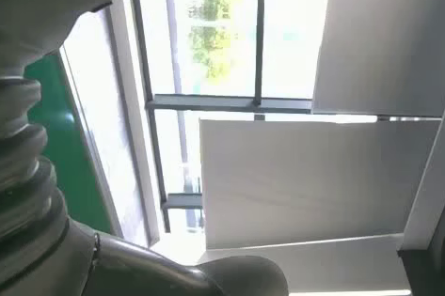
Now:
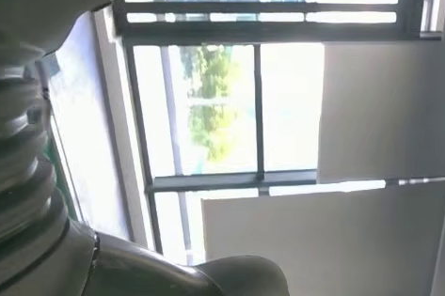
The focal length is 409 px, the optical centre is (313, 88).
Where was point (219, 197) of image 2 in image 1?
[217, 118]
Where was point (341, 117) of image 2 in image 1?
[341, 52]
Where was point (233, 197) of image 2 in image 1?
[230, 120]
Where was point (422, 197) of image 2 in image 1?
[411, 135]
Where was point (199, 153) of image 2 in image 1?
[199, 71]
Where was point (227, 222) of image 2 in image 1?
[224, 143]
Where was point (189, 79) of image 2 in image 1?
out of view
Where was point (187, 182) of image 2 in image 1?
[186, 102]
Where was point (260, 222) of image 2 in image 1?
[254, 144]
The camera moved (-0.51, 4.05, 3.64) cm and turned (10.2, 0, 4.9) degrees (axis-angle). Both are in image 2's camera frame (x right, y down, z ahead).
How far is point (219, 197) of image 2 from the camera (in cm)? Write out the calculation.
Same point in image 1: (217, 118)
Lens distortion: small
Without the rotation = (217, 118) rotated by (-10.2, 0, -4.9) degrees = (220, 201)
Shift in y = 201 - 197 = 4 px, too small to triangulate
Estimated depth ≈ 360.4 cm
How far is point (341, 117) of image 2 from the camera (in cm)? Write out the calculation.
Same point in image 1: (341, 52)
Lens distortion: small
Without the rotation = (341, 52) rotated by (-10.2, 0, -4.9) degrees = (341, 123)
Shift in y = 123 - 117 = 6 px, too small to triangulate
Estimated depth ≈ 334.0 cm
